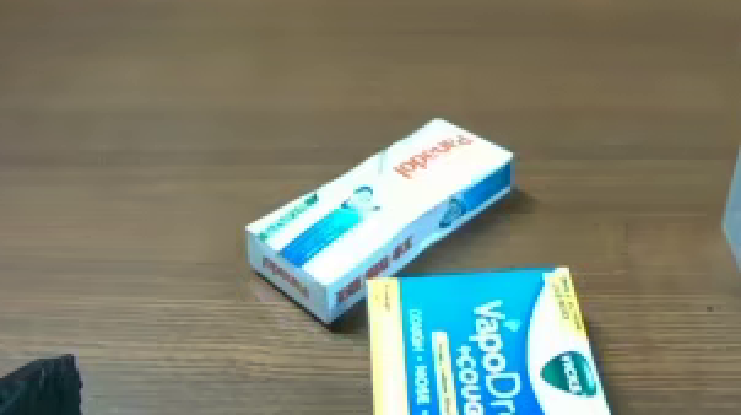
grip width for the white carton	0.046 m
